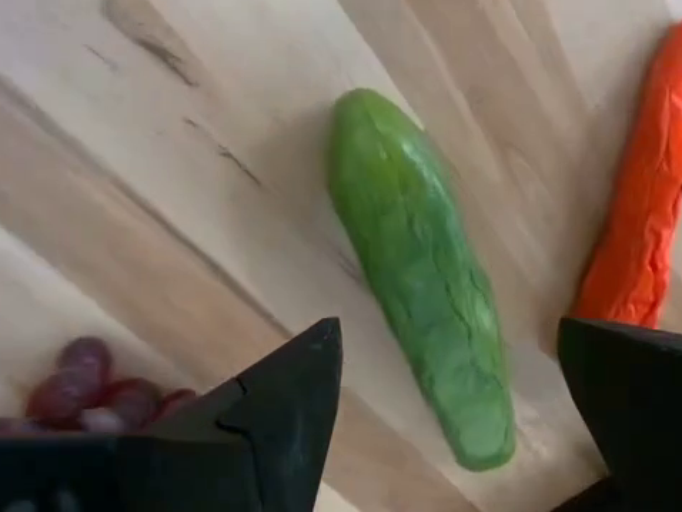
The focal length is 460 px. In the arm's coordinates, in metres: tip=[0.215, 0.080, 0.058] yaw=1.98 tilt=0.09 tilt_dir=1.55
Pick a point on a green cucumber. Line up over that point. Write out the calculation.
Green cucumber: at (415, 290)
Spot straight below the gripper: (434, 269)
Offset right in the image ≈ -0.005 m
Offset up in the image ≈ -0.007 m
Image right, in the arm's axes = (cos(yaw), sin(yaw)) = (cos(1.98), sin(1.98)) = (-0.398, 0.917)
Image up, in the arm's axes = (-sin(yaw), cos(yaw)) = (-0.917, -0.398)
Move = offset right × image right + offset up × image up = -0.005 × (-0.398, 0.917) + (-0.007) × (-0.917, -0.398) = (0.008, -0.002) m
New position = tip + move = (0.215, 0.080) + (0.008, -0.002) = (0.223, 0.078) m
Length of the move = √(0.008² + (-0.002)²) = 0.008 m
Lined up before the move (within 0.02 m)? 0.008 < 0.02, so yes
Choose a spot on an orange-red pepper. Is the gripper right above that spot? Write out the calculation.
Orange-red pepper: at (645, 198)
Spot straight below the gripper: (434, 269)
Offset right in the image ≈ 0.078 m
Offset up in the image ≈ 0.015 m
Image right, in the arm's axes = (cos(yaw), sin(yaw)) = (cos(1.98), sin(1.98)) = (-0.398, 0.917)
Image up, in the arm's axes = (-sin(yaw), cos(yaw)) = (-0.917, -0.398)
Move = offset right × image right + offset up × image up = 0.078 × (-0.398, 0.917) + 0.015 × (-0.917, -0.398) = (-0.045, 0.066) m
New position = tip + move = (0.215, 0.080) + (-0.045, 0.066) = (0.170, 0.146) m
Length of the move = √((-0.045)² + 0.066²) = 0.080 m
Lined up (within 0.02 m)? 0.080 ≥ 0.02, so no
